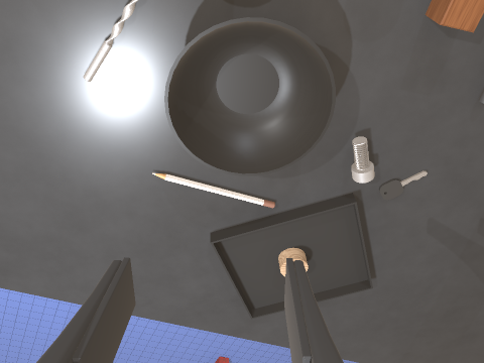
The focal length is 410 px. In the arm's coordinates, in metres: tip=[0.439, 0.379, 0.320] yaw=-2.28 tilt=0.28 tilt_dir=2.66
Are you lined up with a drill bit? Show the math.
Drill bit: pixel (109, 42)
Spot straight below the gripper: (212, 3)
Offset right in the picture ≈ -0.093 m
Offset up in the picture ≈ -0.032 m
Picture right, in the arm's axes = (cos(yaw), sin(yaw)) = (cos(-2.28), sin(-2.28)) = (-0.651, -0.759)
Picture up, in the arm's axes = (-sin(yaw), cos(yaw)) = (0.759, -0.651)
Move = offset right × picture right + offset up × picture up = -0.093 × (-0.651, -0.759) + (-0.032) × (0.759, -0.651) = (0.036, 0.091) m
New position = tip + move = (0.439, 0.379) + (0.036, 0.091) = (0.475, 0.470) m
Distance to move = √(0.036² + 0.091²) = 0.098 m
Lined up (within 0.02 m)? 0.098 ≥ 0.02, so no
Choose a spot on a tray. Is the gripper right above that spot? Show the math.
Tray: pixel (307, 232)
Spot straight below the gripper: (212, 3)
Offset right in the picture ≈ 0.109 m
Offset up in the picture ≈ -0.275 m
Picture right, in the arm's axes = (cos(yaw), sin(yaw)) = (cos(-2.28), sin(-2.28)) = (-0.651, -0.759)
Picture up, in the arm's axes = (-sin(yaw), cos(yaw)) = (0.759, -0.651)
Move = offset right × picture right + offset up × picture up = 0.109 × (-0.651, -0.759) + (-0.275) × (0.759, -0.651) = (-0.280, 0.096) m
New position = tip + move = (0.439, 0.379) + (-0.280, 0.096) = (0.159, 0.475) m
Distance to move = √((-0.280)² + 0.096²) = 0.296 m
Lined up (within 0.02 m)? 0.296 ≥ 0.02, so no
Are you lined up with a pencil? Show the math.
Pencil: pixel (216, 190)
Spot straight below the gripper: (212, 3)
Offset right in the picture ≈ -0.005 m
Offset up in the picture ≈ -0.199 m
Picture right, in the arm's axes = (cos(yaw), sin(yaw)) = (cos(-2.28), sin(-2.28)) = (-0.651, -0.759)
Picture up, in the arm's axes = (-sin(yaw), cos(yaw)) = (0.759, -0.651)
Move = offset right × picture right + offset up × picture up = -0.005 × (-0.651, -0.759) + (-0.199) × (0.759, -0.651) = (-0.148, 0.133) m
New position = tip + move = (0.439, 0.379) + (-0.148, 0.133) = (0.291, 0.512) m
Distance to move = √((-0.148)² + 0.133²) = 0.199 m
Lined up (within 0.02 m)? 0.199 ≥ 0.02, so no
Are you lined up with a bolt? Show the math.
Bolt: pixel (361, 161)
Spot straight below the gripper: (212, 3)
Offset right in the picture ≈ 0.155 m
Offset up in the picture ≈ -0.157 m
Picture right, in the arm's axes = (cos(yaw), sin(yaw)) = (cos(-2.28), sin(-2.28)) = (-0.651, -0.759)
Picture up, in the arm's axes = (-sin(yaw), cos(yaw)) = (0.759, -0.651)
Move = offset right × picture right + offset up × picture up = 0.155 × (-0.651, -0.759) + (-0.157) × (0.759, -0.651) = (-0.220, -0.015) m
New position = tip + move = (0.439, 0.379) + (-0.220, -0.015) = (0.219, 0.364) m
Distance to move = √((-0.220)² + (-0.015)²) = 0.221 m
Lined up (within 0.02 m)? 0.221 ≥ 0.02, so no
